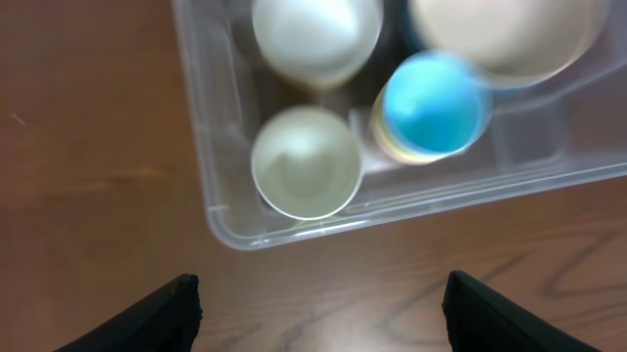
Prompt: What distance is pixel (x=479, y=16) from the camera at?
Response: Relative to the camera, pixel (x=479, y=16) sits at a depth of 0.350m.

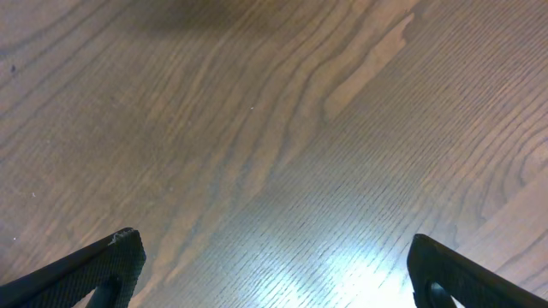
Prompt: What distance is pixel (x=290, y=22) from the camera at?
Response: Relative to the camera, pixel (x=290, y=22) sits at a depth of 0.253m.

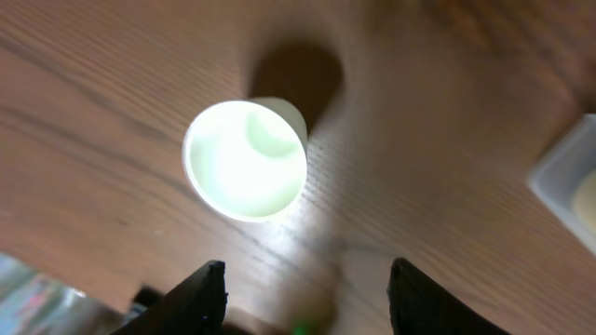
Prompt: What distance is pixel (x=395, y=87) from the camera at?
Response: Relative to the camera, pixel (x=395, y=87) sits at a depth of 0.240m.

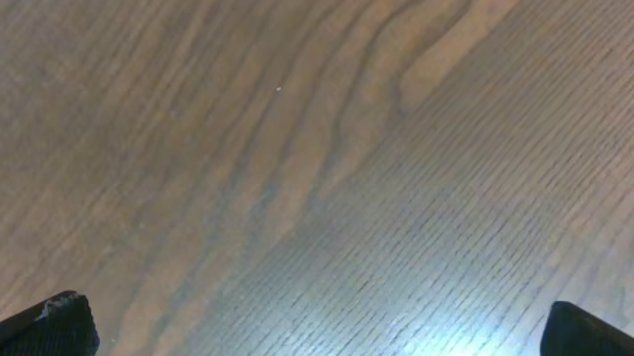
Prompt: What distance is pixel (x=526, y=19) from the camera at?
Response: Relative to the camera, pixel (x=526, y=19) sits at a depth of 0.257m.

